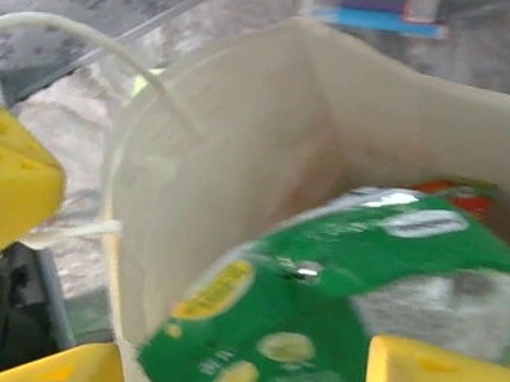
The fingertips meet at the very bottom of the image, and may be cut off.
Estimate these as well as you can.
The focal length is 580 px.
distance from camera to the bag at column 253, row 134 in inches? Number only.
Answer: 12.2
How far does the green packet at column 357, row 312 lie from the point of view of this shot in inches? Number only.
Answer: 7.3
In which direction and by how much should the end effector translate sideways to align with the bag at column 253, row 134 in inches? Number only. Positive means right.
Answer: 0.3
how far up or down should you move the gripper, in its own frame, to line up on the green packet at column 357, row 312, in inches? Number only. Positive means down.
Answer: 2.2
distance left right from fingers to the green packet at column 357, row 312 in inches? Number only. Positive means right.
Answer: 1.5
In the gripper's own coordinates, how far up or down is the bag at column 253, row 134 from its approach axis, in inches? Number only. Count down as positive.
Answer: 2.1
